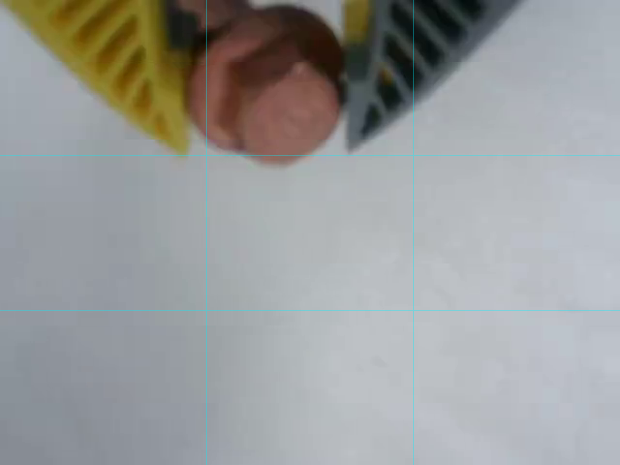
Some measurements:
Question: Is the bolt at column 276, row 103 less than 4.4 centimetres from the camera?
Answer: no

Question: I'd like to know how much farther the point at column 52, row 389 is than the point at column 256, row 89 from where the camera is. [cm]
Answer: around 11.8 centimetres

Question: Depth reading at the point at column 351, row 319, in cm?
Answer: around 21.4 centimetres

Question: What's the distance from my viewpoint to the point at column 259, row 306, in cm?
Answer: around 20.7 centimetres

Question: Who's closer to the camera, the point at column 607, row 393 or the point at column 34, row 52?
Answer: the point at column 34, row 52

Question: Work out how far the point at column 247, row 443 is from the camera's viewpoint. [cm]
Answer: around 21.2 centimetres

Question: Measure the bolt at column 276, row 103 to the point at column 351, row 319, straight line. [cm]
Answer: around 15.2 centimetres

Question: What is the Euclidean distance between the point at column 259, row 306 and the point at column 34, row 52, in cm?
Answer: around 14.4 centimetres

